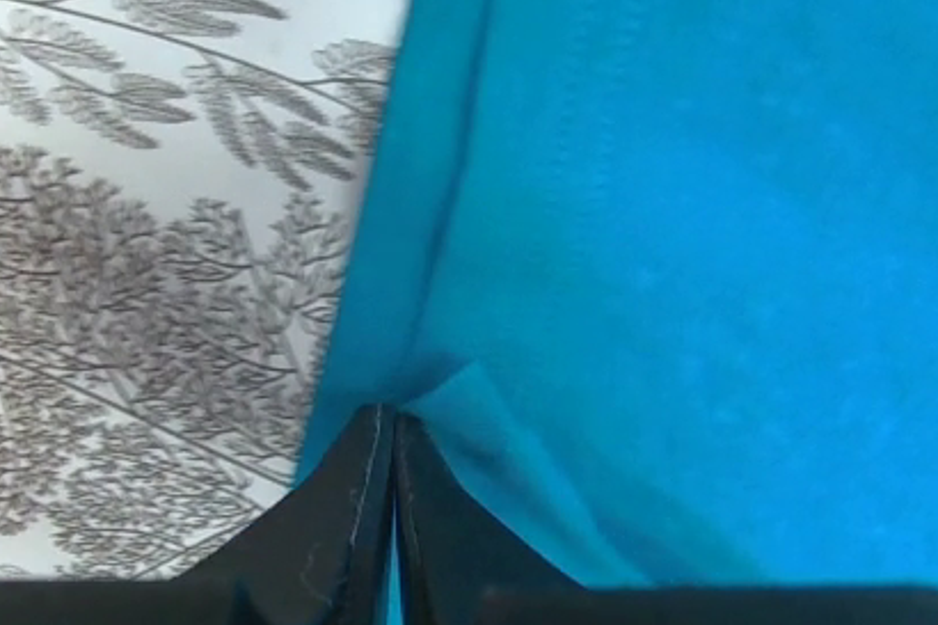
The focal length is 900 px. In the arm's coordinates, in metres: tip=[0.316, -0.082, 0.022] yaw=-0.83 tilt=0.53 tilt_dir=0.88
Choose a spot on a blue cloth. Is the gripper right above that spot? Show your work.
Blue cloth: at (746, 271)
Spot straight below the gripper: (391, 412)
Error right in the picture ≈ 0.055 m
Error up in the picture ≈ 0.028 m
Picture right, in the arm's axes = (cos(yaw), sin(yaw)) = (cos(-0.83), sin(-0.83)) = (0.675, -0.738)
Picture up, in the arm's axes = (-sin(yaw), cos(yaw)) = (0.738, 0.675)
Move = error right × picture right + error up × picture up = 0.055 × (0.675, -0.738) + 0.028 × (0.738, 0.675) = (0.058, -0.022) m
Goal = tip + move = (0.316, -0.082) + (0.058, -0.022) = (0.374, -0.104) m
Length of the move = √(0.058² + (-0.022)²) = 0.062 m
Lined up (within 0.02 m)? 0.062 ≥ 0.02, so no
